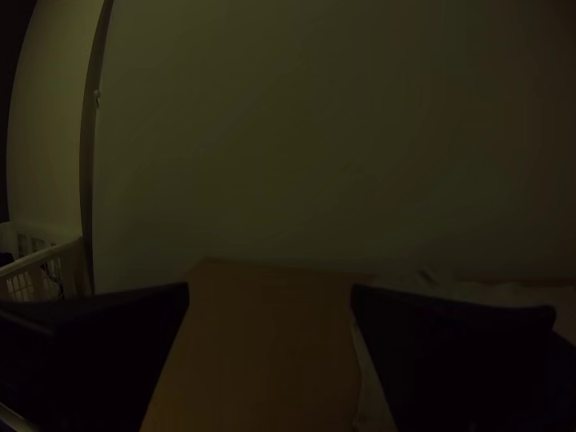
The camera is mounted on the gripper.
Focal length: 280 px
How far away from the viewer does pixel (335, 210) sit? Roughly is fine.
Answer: It's about 59 centimeters away.
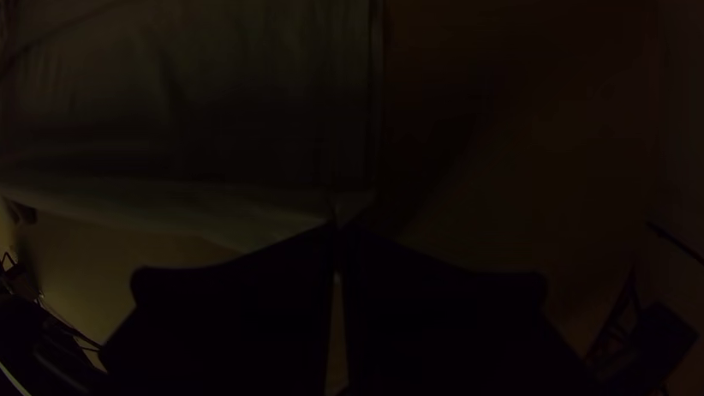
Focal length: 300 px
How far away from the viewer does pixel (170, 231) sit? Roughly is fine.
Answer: It's about 15 centimeters away.
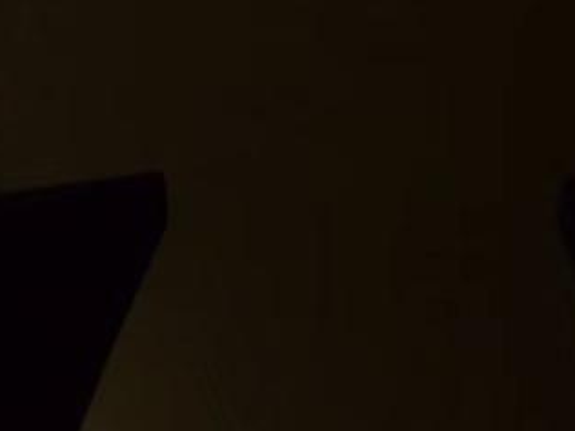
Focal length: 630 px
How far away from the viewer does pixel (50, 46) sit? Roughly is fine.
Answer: It's about 36 centimeters away.
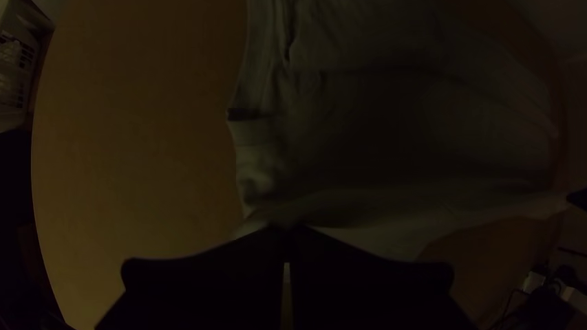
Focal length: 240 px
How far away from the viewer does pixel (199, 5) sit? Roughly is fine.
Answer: It's about 19 centimeters away.
